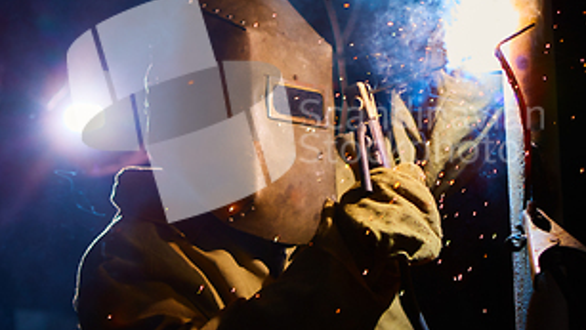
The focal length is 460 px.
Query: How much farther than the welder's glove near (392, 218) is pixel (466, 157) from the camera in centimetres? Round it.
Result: about 16 cm
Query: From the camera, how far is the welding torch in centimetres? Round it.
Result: about 66 cm
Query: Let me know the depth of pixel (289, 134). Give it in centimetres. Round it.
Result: about 62 cm
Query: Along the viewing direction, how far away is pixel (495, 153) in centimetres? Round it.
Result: about 66 cm
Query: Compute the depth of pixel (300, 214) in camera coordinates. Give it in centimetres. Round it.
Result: about 60 cm
